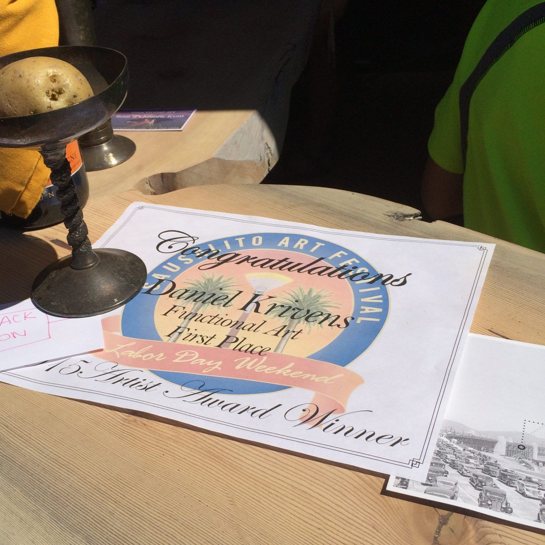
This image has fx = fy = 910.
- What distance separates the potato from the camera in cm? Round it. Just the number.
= 58
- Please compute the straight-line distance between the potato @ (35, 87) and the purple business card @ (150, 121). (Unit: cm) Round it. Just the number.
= 34
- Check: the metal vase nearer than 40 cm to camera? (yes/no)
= No
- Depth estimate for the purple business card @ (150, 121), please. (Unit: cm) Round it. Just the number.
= 92
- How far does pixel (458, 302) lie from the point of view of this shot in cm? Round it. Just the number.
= 61
